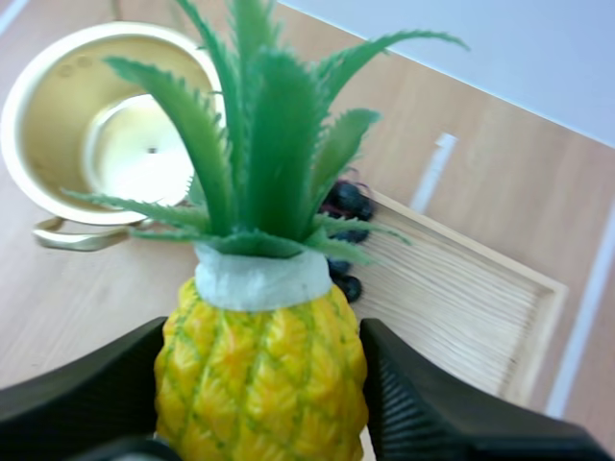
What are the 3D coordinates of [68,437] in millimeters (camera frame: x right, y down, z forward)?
(-47, 40, 72)

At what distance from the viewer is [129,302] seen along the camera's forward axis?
1.030 ft

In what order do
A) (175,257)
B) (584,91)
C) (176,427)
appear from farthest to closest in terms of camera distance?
(584,91)
(175,257)
(176,427)

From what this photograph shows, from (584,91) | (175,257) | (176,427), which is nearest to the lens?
(176,427)

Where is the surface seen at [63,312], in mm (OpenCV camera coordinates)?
(-208, 66, 312)

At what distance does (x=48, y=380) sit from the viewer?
7.5cm

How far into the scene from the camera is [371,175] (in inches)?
13.33

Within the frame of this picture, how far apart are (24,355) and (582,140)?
0.527 meters

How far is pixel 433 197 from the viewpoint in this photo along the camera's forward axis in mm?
334

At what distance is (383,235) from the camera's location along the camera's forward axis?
317mm

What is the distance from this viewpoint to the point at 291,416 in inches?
3.23

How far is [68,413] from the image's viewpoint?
7.1 centimetres

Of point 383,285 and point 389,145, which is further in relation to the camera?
point 389,145

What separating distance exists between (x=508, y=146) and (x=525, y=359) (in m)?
0.190

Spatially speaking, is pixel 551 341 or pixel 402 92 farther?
pixel 402 92

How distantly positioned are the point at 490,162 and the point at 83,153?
0.348 meters

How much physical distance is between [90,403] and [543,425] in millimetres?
85

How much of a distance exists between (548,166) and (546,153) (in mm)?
13

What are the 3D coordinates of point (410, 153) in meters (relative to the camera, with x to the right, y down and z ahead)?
(0.093, -0.075, 0.343)

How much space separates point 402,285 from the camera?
30.8 centimetres

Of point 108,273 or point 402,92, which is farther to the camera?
point 402,92

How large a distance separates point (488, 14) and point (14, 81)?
46.1 centimetres

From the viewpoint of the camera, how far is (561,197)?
0.333 metres
